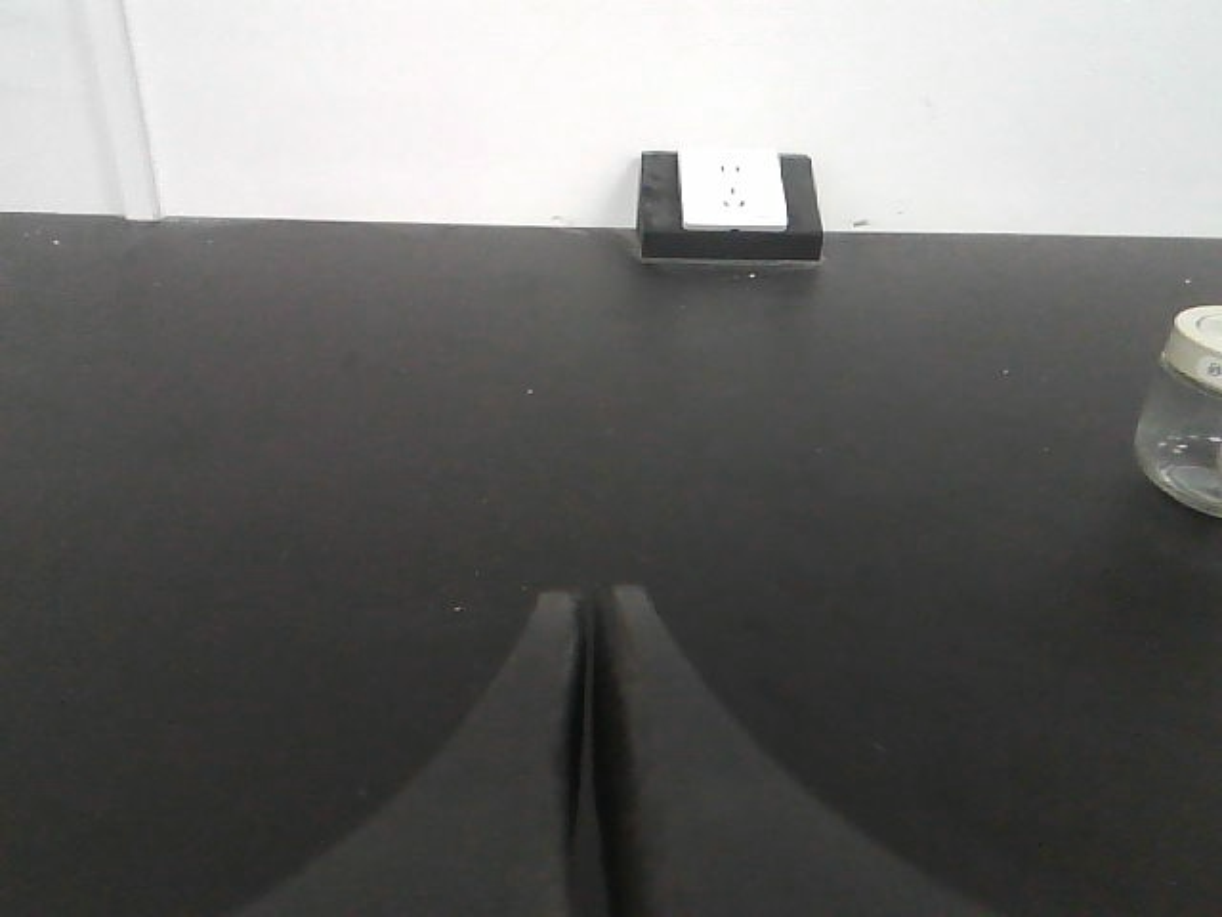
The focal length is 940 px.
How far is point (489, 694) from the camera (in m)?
0.089
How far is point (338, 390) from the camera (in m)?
0.532
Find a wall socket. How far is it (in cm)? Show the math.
Position in the image: (732, 190)
Edges: (680, 189), (783, 189)
Size in pixels = 783 - 680 = 103 px
Real size ≈ 8.6 cm
Distance from the camera = focal length × real size / size in pixels = 940 × 8.6 / 103 = 78.5 cm
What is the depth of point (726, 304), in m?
0.674
